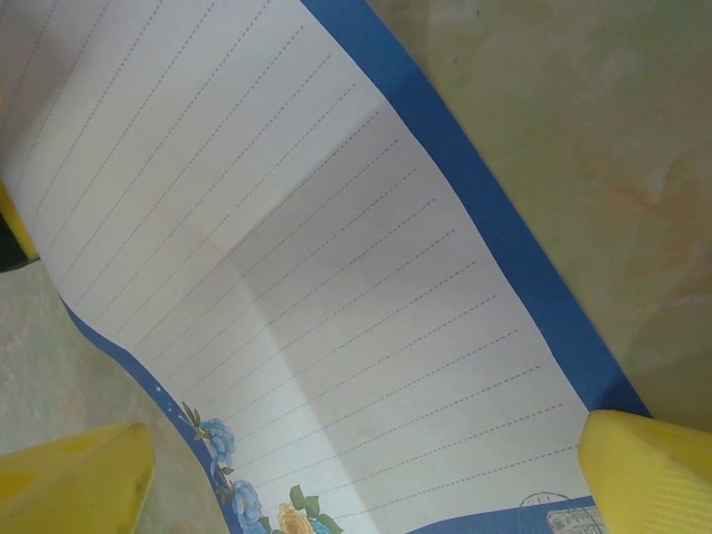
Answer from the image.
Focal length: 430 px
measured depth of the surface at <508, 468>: 4 inches
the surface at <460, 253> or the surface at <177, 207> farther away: The surface at <177, 207>
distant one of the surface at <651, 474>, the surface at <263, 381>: The surface at <263, 381>
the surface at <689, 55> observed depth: 3 inches
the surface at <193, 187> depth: 6 inches
